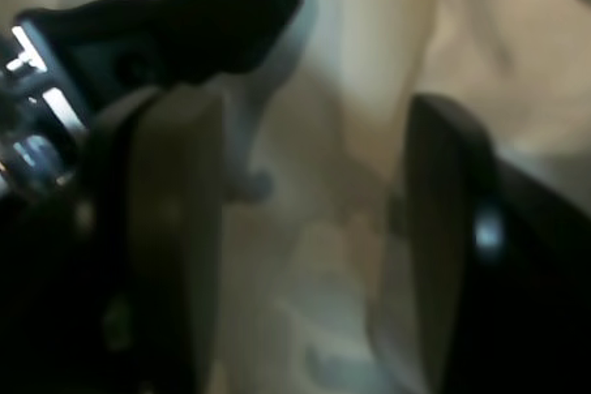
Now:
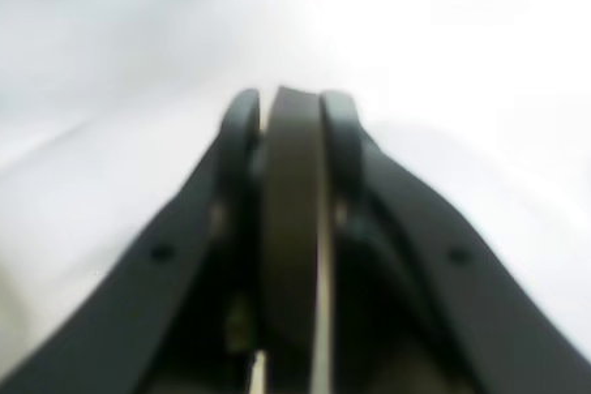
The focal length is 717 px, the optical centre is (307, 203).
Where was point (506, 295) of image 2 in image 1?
on the gripper
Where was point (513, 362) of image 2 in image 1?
on the gripper
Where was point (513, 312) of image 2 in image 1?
on the gripper
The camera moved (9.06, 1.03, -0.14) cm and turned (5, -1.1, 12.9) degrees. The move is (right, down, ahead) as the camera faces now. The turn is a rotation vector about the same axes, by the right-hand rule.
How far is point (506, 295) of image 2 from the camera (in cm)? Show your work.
Same point in image 1: it moves with the camera, so can't triangulate
Depth by eye ≈ 7.7 cm
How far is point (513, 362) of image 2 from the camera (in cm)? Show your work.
Same point in image 1: it moves with the camera, so can't triangulate
Depth by eye ≈ 6.8 cm
